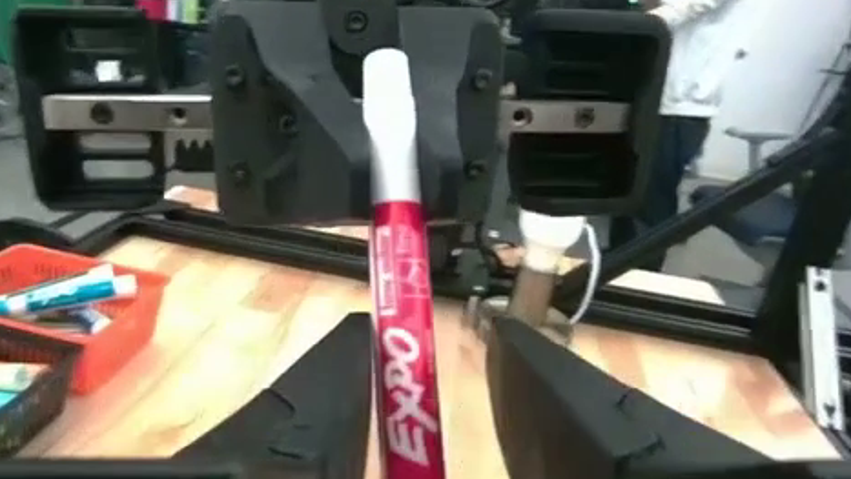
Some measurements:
Operator: To widen the gap between the red-and-white marker located at 409,288 and the blue marker located at 73,295 by moving only the blue marker located at 73,295, should it be shoved left or right in the image?
A: left
B: right
Robot: A
Operator: Compared with panning right, does panning the camera left carry less or more chance of the blue marker located at 73,295 blocking the middle of the view?
A: more
B: less
Robot: A
